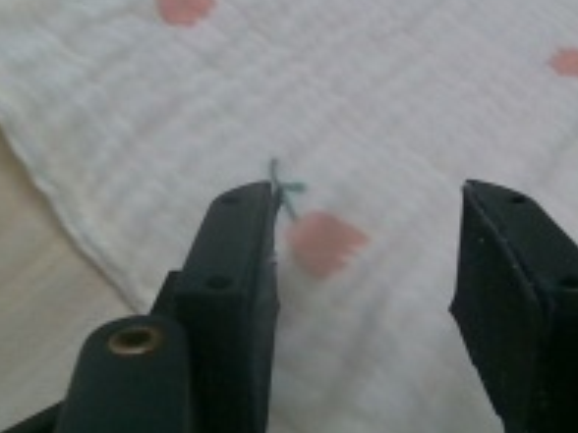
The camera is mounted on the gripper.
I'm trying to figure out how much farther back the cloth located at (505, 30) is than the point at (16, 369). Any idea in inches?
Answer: 2.7 inches
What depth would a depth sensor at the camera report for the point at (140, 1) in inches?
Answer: 6.6 inches
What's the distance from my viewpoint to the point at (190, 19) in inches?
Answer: 6.6 inches
